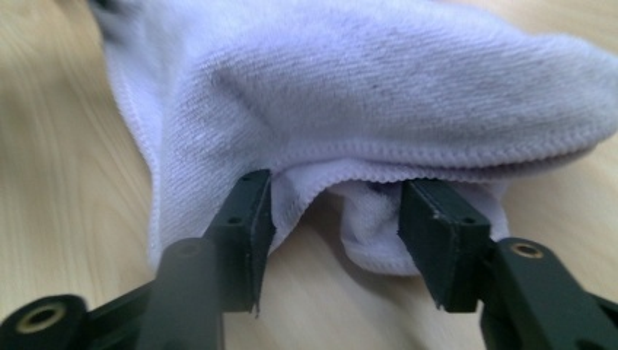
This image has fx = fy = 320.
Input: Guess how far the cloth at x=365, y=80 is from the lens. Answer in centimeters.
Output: 7.9 centimeters
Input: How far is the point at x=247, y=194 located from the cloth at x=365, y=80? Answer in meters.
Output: 0.042 meters
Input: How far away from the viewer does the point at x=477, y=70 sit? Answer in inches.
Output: 2.9 inches
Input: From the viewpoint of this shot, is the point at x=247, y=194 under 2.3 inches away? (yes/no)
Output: No
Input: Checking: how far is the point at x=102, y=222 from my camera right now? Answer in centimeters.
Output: 15.1 centimeters
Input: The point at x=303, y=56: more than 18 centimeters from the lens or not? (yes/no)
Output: No
